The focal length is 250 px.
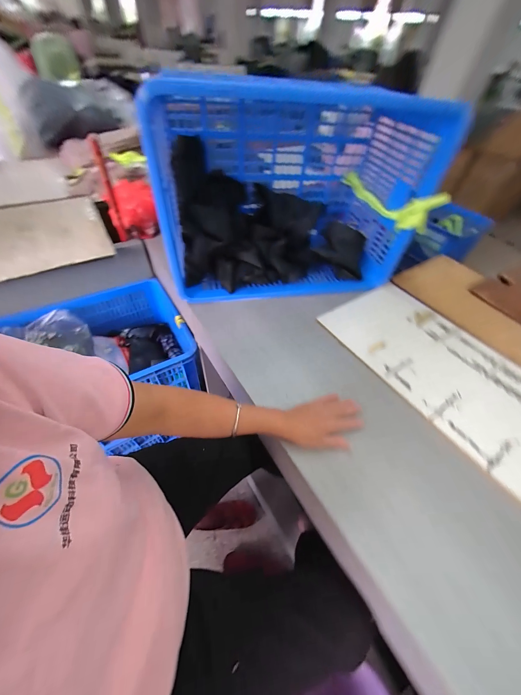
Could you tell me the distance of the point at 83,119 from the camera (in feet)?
3.997

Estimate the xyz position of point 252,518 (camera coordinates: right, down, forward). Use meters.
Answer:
(-0.029, 0.655, 0.959)

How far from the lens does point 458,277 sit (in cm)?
77.2

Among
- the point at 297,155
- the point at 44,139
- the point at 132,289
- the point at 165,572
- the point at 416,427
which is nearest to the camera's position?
the point at 165,572

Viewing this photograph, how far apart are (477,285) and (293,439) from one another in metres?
0.769

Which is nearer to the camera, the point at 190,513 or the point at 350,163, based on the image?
the point at 190,513

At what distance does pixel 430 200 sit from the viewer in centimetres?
57.2

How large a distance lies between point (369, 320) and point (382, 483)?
0.386 metres

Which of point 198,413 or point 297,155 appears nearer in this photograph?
point 198,413

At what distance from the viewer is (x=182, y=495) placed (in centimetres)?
51.2

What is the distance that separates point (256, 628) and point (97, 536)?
0.320m

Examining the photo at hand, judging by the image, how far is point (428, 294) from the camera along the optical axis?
2.473ft

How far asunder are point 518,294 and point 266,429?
917mm

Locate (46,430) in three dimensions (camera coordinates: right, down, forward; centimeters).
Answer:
(-17.3, 6.8, 20.3)

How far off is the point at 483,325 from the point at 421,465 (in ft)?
1.652

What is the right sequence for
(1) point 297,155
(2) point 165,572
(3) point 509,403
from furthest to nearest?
(1) point 297,155
(3) point 509,403
(2) point 165,572

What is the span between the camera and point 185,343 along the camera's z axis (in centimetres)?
82.1

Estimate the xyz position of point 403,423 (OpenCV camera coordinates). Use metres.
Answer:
(0.273, 0.145, 0.478)

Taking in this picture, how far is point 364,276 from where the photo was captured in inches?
29.43

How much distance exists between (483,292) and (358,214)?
1.458 ft

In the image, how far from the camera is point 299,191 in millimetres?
814

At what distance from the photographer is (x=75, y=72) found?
5.527 ft

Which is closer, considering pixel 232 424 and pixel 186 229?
pixel 232 424
